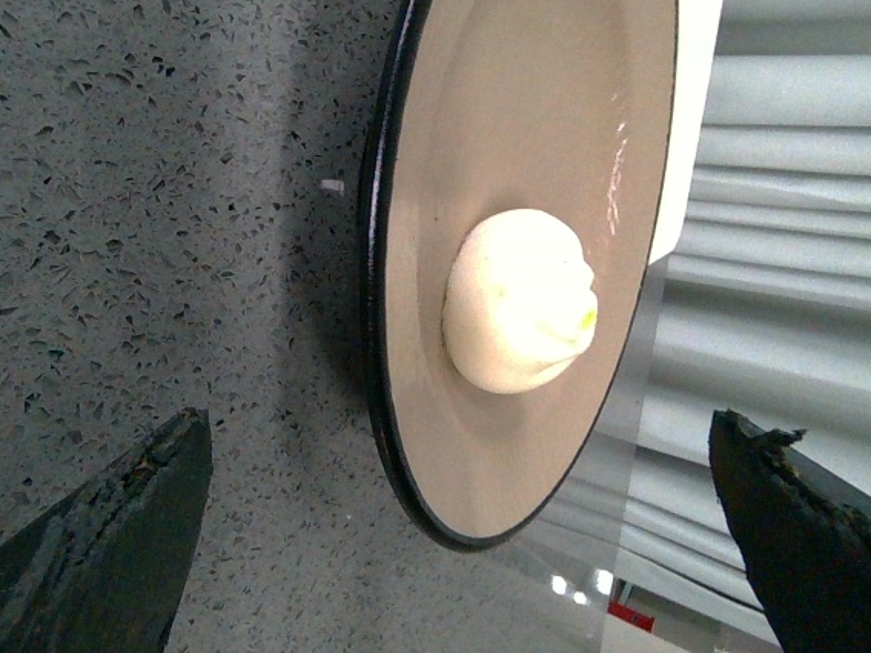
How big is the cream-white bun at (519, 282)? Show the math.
Actual size ≈ 5.5 cm
Opposite edges: (519, 209), (519, 392)
Apparent size = 392 - 209 = 183 px
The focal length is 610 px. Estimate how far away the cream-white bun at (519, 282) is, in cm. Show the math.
Distance = focal length × actual size / apparent size = 610 × 5.5 / 183 = 18.3 cm
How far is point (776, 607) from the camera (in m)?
0.084
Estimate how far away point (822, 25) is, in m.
0.532
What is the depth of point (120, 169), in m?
0.118
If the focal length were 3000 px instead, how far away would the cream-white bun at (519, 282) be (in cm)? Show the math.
Distance = focal length × actual size / apparent size = 3000 × 5.5 / 183 = 90.2 cm
